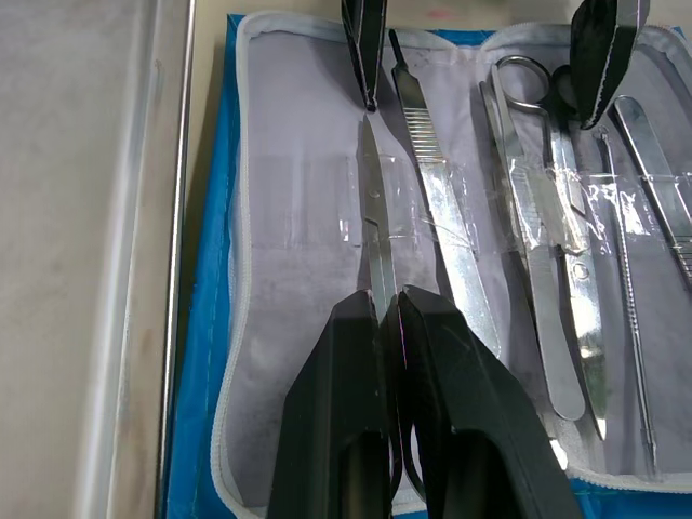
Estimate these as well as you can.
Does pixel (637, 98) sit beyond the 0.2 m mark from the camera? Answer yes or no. no
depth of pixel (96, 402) It's roughly 10.4 cm from the lens.
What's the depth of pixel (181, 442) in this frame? The depth is 9.7 cm.
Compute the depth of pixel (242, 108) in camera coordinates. Close to 13.4 cm.
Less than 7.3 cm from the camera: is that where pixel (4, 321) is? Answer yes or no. no
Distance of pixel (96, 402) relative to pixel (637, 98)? Close to 20.0 cm.
